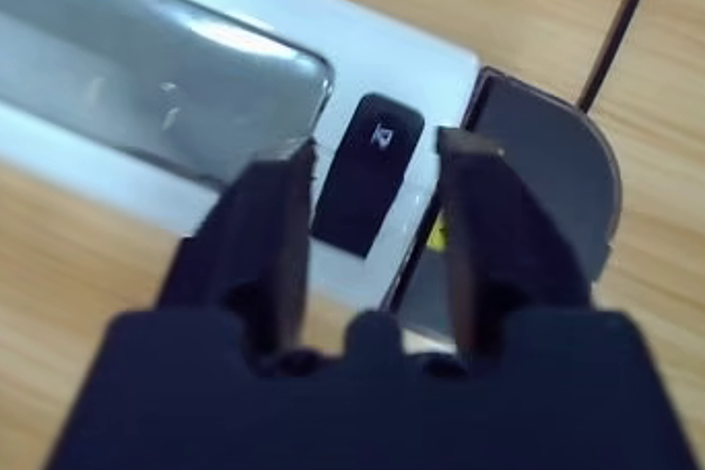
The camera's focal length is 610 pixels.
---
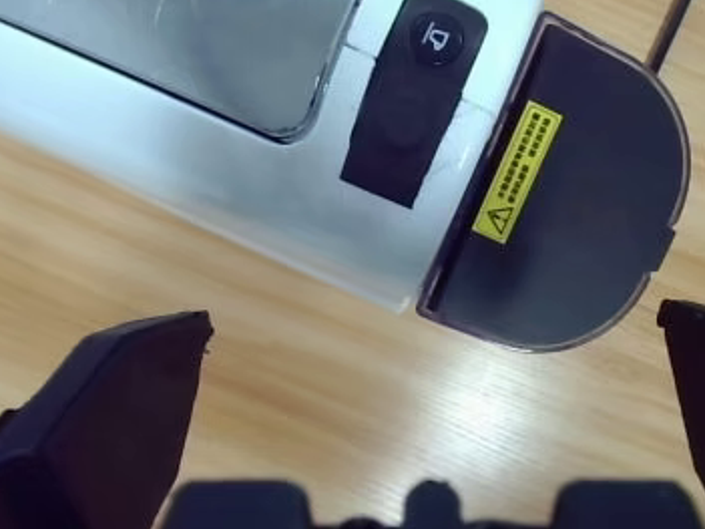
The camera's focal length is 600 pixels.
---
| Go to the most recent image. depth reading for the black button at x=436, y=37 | 13.9 cm |
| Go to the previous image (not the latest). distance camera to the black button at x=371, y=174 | 17.9 cm |
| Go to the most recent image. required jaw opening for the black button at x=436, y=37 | 1.2 cm |
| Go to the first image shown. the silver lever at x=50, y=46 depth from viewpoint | 18.1 cm |
